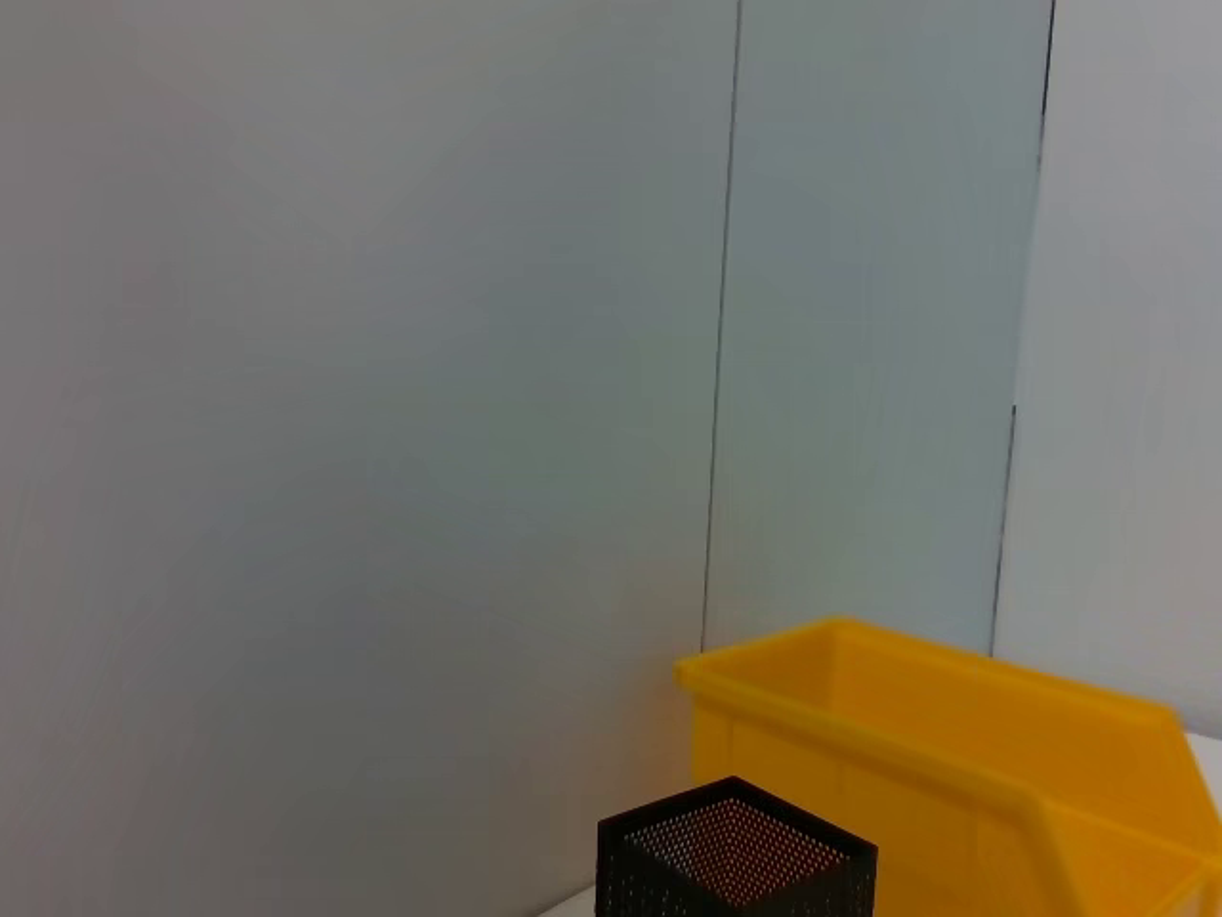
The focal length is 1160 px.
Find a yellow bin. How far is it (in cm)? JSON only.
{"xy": [1012, 791], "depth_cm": 44.9}
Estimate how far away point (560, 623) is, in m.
0.55
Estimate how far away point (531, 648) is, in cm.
54.1
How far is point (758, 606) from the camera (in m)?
0.68
